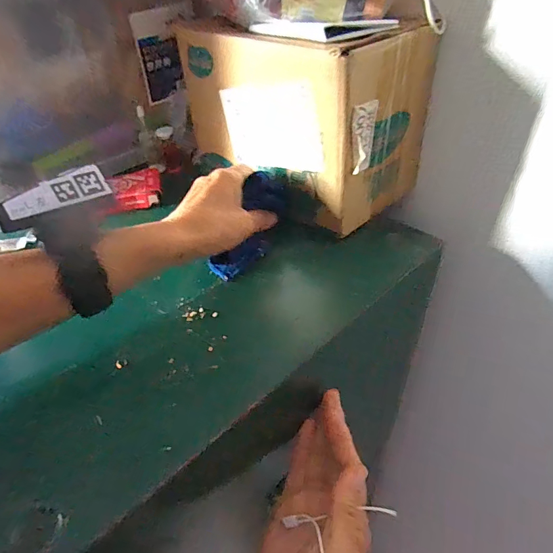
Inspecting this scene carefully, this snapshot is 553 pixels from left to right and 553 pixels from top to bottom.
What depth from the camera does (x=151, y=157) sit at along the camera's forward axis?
1.714 ft

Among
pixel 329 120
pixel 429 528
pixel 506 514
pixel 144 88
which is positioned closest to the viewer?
pixel 329 120

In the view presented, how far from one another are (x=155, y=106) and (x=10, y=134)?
16.7cm

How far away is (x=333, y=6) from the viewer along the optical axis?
0.301 meters

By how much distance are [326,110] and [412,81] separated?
9.4cm

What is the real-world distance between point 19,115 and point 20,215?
265mm

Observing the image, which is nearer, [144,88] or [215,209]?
[215,209]

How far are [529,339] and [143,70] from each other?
942mm

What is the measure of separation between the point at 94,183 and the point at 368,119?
0.707 feet

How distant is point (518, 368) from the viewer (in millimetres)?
911

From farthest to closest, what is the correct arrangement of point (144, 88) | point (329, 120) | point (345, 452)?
point (144, 88) → point (329, 120) → point (345, 452)

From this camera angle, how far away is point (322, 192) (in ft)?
1.162

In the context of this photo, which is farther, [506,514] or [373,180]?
[506,514]

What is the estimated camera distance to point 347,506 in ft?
0.841

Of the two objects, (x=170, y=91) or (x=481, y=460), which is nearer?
(x=170, y=91)

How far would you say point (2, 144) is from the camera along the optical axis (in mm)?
414

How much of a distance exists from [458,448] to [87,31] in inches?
47.12

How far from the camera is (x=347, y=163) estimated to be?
0.327 metres

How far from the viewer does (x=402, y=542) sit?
113.3cm

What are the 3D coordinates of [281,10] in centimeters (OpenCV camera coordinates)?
(0.4, -21.0, 30.9)

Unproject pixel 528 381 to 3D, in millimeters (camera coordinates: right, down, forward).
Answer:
(574, 239, 894)

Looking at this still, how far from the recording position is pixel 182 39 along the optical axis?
396mm

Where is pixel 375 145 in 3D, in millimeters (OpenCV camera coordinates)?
(87, -116, 347)
